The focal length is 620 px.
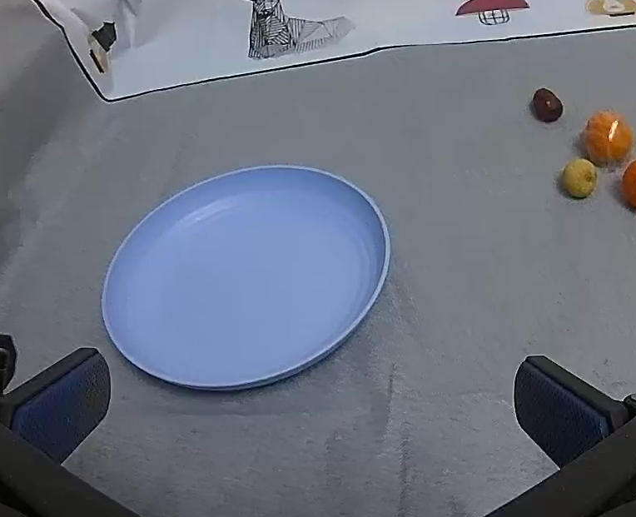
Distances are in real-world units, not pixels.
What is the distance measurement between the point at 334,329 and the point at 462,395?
88mm

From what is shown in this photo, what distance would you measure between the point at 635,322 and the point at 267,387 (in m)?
0.222

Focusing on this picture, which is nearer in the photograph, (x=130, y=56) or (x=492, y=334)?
(x=492, y=334)

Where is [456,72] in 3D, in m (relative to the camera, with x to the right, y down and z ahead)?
(0.130, -0.172, 0.555)

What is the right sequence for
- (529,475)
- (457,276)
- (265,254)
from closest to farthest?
(529,475) < (457,276) < (265,254)

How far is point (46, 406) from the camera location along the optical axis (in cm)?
10.1

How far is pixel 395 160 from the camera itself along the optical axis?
0.487 meters

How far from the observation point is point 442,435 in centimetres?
31.8

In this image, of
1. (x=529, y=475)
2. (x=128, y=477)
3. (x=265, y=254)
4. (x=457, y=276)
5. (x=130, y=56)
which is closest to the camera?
(x=529, y=475)

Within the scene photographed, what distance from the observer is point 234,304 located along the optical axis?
410 millimetres

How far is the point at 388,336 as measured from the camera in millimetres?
371

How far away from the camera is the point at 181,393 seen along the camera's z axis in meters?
0.372

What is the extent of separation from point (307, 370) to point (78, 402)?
0.258 metres

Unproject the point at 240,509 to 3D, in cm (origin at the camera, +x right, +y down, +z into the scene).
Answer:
(-4.1, 13.5, 31.4)

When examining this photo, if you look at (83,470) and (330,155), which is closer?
(83,470)

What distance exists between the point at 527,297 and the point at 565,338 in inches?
1.54

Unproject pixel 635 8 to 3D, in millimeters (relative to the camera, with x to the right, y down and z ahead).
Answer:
(339, -259, 562)

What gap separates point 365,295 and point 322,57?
33.9cm

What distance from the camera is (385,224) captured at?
404 mm

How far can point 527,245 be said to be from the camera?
1.304ft

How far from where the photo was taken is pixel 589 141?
42.9cm

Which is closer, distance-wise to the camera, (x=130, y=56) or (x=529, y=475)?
(x=529, y=475)

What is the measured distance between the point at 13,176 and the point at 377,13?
0.415 m
